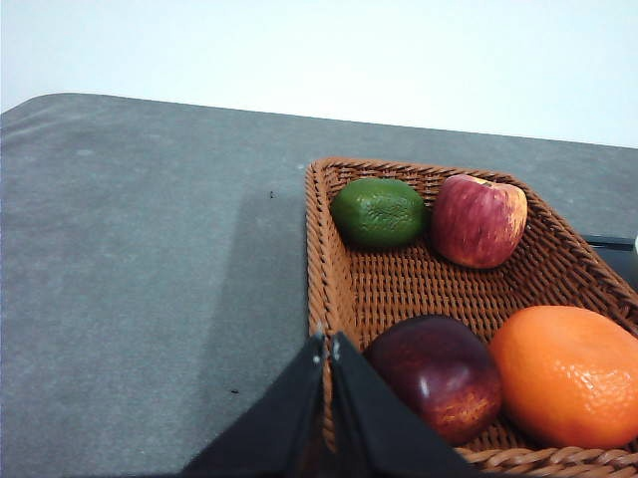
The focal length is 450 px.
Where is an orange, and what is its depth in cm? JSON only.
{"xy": [565, 358], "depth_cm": 21.3}
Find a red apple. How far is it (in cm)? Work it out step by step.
Position in the image: (479, 214)
Endpoints: (433, 213), (523, 233)
Size in the image = √((523 - 433)² + (233 - 213)²) = 92 px
Real size ≈ 6.8 cm
Depth = focal length · real size / size in the image = 450 · 6.8 / 92 = 33.3 cm
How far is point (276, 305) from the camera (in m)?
0.325
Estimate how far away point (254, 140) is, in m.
0.602
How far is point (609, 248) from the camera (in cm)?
45.0
